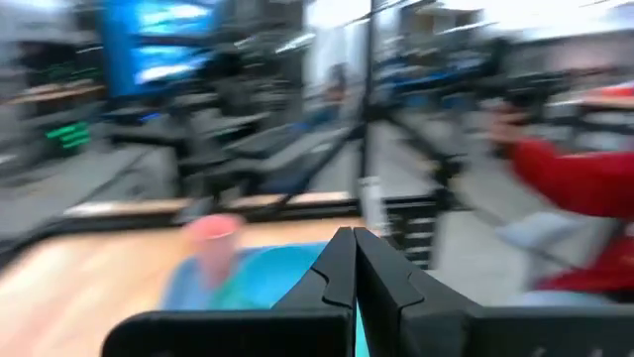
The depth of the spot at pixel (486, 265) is 2.159 m.
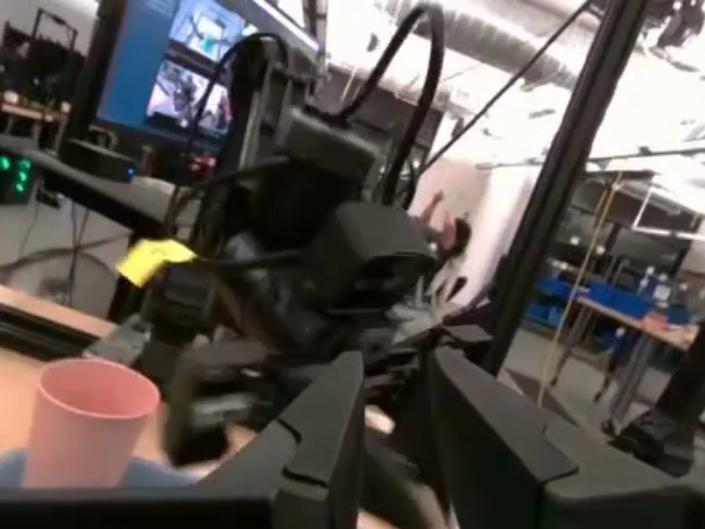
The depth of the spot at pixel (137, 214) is 1.005 m.
